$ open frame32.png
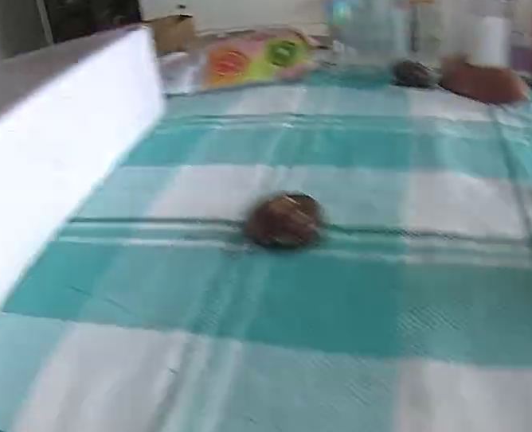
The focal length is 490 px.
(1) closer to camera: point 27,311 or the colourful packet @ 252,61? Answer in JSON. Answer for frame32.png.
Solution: {"answer": "point 27,311"}
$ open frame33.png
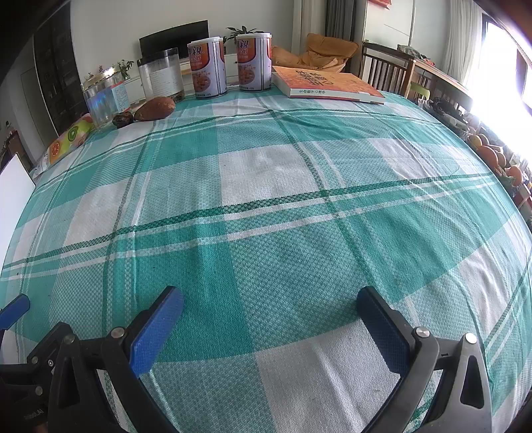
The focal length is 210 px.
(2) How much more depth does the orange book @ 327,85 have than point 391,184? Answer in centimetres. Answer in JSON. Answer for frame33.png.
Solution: {"answer_cm": 12.6}
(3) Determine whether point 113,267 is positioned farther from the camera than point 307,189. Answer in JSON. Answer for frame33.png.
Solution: {"answer": false}
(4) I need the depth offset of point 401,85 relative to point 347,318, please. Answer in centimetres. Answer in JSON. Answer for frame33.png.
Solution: {"answer_cm": 107.4}
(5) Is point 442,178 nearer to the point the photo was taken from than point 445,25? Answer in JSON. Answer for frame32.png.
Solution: {"answer": true}
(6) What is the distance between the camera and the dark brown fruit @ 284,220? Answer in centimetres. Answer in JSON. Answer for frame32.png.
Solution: {"answer_cm": 28.0}
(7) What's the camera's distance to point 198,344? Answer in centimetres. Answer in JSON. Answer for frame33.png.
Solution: {"answer_cm": 9.3}
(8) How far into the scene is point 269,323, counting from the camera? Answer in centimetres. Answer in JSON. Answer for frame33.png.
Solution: {"answer_cm": 10.2}
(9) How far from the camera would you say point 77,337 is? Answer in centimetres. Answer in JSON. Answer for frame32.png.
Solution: {"answer_cm": 25.0}
